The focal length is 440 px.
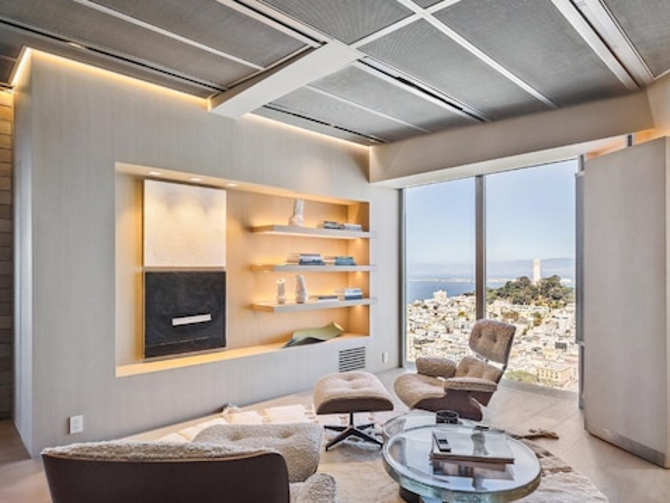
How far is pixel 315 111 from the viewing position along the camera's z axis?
4.28 meters

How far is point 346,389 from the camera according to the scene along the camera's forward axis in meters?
3.22

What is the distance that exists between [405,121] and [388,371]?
3056 mm

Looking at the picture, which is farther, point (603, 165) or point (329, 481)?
point (603, 165)

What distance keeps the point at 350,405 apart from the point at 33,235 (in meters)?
2.52

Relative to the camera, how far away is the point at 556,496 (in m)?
2.38

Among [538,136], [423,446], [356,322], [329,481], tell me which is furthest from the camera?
[356,322]

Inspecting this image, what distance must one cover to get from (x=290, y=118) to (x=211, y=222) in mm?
1303

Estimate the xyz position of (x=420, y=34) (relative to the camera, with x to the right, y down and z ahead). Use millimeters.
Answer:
(544, -1357, 2746)

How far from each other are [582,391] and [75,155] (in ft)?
15.7

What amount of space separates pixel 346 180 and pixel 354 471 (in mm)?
3335

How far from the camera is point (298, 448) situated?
2.24 meters

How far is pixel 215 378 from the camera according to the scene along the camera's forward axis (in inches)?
159

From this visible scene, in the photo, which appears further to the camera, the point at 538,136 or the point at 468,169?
the point at 468,169

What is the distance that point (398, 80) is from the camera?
350 cm

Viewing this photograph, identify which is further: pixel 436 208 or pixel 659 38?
pixel 436 208

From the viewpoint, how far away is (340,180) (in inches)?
204

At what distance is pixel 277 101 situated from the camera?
13.4 ft

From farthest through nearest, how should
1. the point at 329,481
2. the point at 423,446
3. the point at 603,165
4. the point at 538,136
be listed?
the point at 538,136 > the point at 603,165 > the point at 423,446 > the point at 329,481

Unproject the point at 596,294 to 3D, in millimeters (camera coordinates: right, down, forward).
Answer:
(2122, 347, 3388)

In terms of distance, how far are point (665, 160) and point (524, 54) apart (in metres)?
1.22

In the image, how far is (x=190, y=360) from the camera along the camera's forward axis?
408cm

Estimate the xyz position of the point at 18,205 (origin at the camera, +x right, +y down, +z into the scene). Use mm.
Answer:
(-2506, -359, 3672)
